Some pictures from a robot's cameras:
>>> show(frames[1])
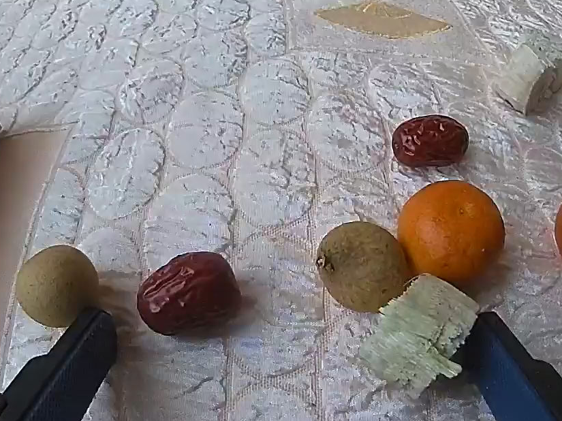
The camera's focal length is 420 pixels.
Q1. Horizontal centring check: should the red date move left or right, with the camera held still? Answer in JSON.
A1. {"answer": "left"}

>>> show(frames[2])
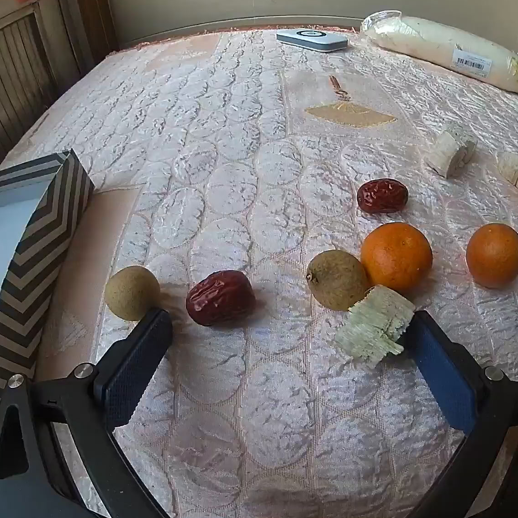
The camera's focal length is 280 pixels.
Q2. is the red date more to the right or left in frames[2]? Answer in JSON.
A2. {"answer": "right"}

